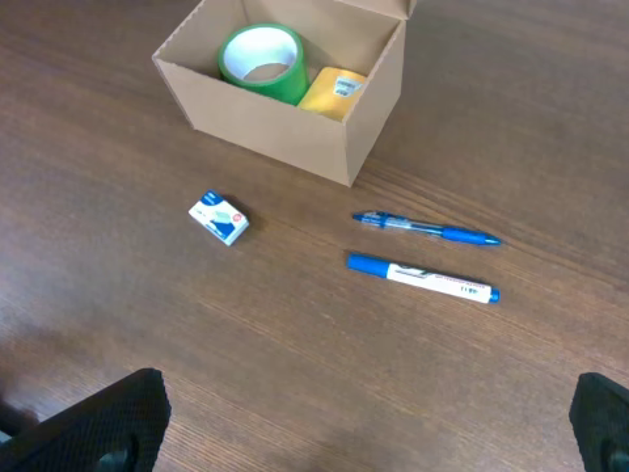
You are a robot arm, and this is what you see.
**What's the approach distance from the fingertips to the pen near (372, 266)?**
roughly 27.1cm

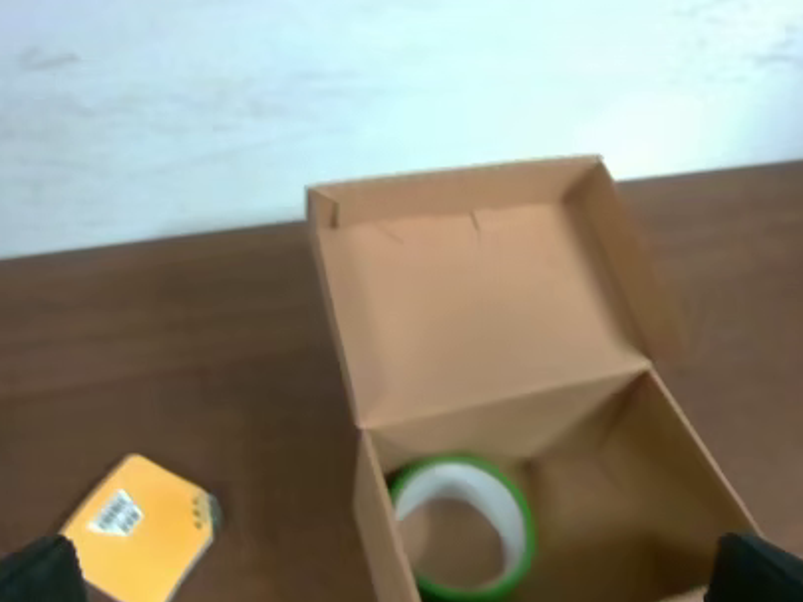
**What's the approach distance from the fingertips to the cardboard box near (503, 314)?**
roughly 30.2cm

